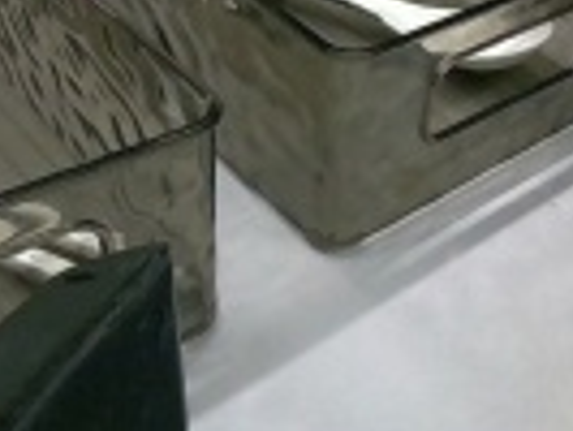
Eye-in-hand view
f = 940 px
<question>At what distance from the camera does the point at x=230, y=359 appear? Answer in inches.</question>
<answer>The depth is 10.7 in.</answer>
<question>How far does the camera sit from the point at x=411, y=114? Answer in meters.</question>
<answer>The camera is 0.278 m from the point at x=411, y=114.</answer>
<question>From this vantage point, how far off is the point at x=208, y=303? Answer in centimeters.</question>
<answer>Somewhere near 27.1 cm.</answer>
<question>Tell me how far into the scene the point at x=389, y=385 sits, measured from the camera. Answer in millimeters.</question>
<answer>Its depth is about 265 mm.</answer>
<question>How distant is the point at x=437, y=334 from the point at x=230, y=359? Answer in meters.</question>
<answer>Close to 0.061 m.</answer>
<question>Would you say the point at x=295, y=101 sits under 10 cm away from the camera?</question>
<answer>no</answer>
